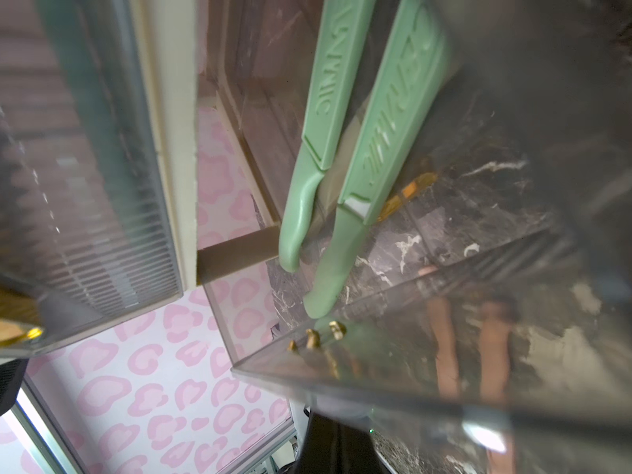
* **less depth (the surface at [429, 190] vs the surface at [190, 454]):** surface at [429, 190]
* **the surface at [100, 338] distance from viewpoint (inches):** 18.9
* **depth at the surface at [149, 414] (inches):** 21.7
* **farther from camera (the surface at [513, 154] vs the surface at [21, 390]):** surface at [21, 390]
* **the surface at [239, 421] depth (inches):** 26.3
